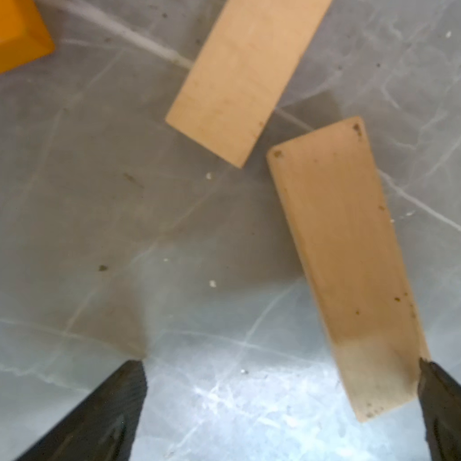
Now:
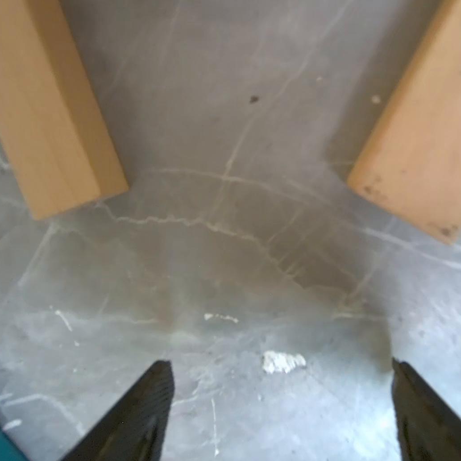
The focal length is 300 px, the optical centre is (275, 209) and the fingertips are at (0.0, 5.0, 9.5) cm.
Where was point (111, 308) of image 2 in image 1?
out of view
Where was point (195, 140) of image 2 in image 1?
[37, 296]
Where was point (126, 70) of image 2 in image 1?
out of view
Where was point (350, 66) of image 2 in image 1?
[193, 254]
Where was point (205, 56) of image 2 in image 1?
[58, 223]
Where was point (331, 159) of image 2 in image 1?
[170, 327]
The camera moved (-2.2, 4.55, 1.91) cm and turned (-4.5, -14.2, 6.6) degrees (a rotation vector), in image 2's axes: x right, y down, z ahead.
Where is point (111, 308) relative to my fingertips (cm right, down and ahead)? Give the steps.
In image 1: out of view, so can't triangulate
Depth by eye ≈ 10.9 cm
Right of the camera ≈ -6.0 cm
Down from the camera ≈ 3.4 cm
Offset = (right, down, depth) − fingertips = (-6.0, 3.4, 10.9) − (0.0, 5.0, 9.5) = (-6.0, -1.6, 1.4) cm
Between the fingers? no
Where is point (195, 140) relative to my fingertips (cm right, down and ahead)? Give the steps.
In image 1: (37, 296)
Lens distortion: small
With the camera's turn undone = (37, 296) rotated by (4.5, 14.2, -6.6) degrees = (151, 280)
Shift in y = 280 − 140 = 140 px
Pixels from centre = 280 − 209 = 71 px
Depth = (focal length × move down − pixels from centre × move ahead) / shift = (300 × 4.55 − 71 × 1.91) / 140 = (1365 − 135.61) / 140 = 1229.39 / 140 = 8.8 cm
Right of the camera = (x − centre x) × depth / focal length = (195 − 275) × 8.8 / 300 = -2.3 cm
Down from the camera = (y − centre y) × depth / focal length = (140 − 209) × 8.8 / 300 = -2.0 cm
Offset = (right, down, depth) − fingertips = (-2.3, -2.0, 8.8) − (0.0, 5.0, 9.5) = (-2.3, -7.0, -0.7) cm
Between the fingers? no
